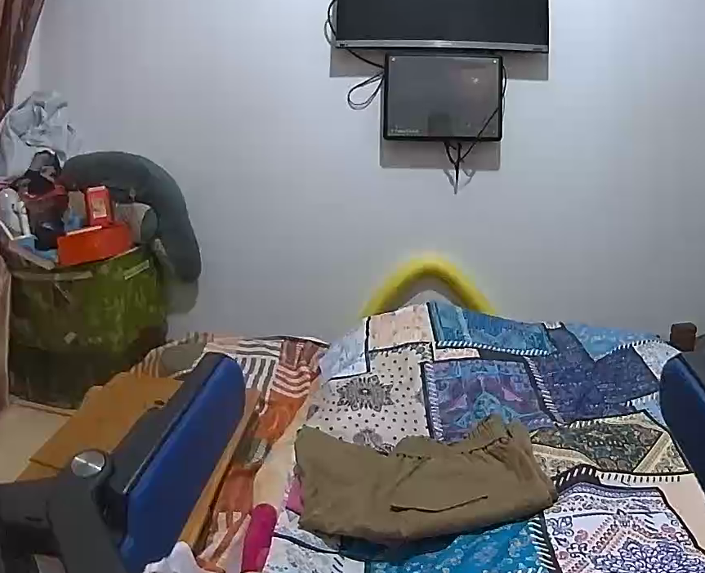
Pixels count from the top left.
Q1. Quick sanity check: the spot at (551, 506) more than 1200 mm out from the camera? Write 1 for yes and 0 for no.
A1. 0

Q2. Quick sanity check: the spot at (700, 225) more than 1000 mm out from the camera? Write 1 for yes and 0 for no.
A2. 1

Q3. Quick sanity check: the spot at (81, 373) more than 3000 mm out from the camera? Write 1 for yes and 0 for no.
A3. 0

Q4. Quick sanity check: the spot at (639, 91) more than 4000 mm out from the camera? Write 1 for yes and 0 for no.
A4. 0

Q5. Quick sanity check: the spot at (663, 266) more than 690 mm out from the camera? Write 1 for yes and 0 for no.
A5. 1

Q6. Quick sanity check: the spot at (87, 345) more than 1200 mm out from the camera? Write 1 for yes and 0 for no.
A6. 1

